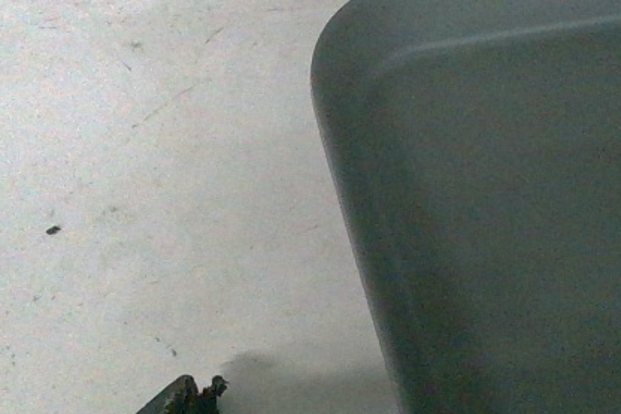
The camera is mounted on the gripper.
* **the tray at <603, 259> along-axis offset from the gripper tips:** 2.9 centimetres
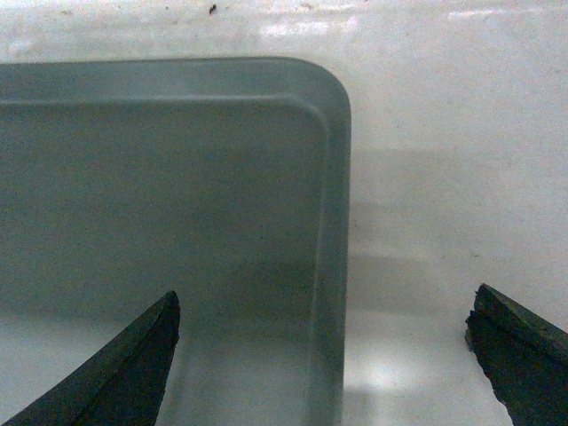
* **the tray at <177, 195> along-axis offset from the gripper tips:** 5.0 centimetres
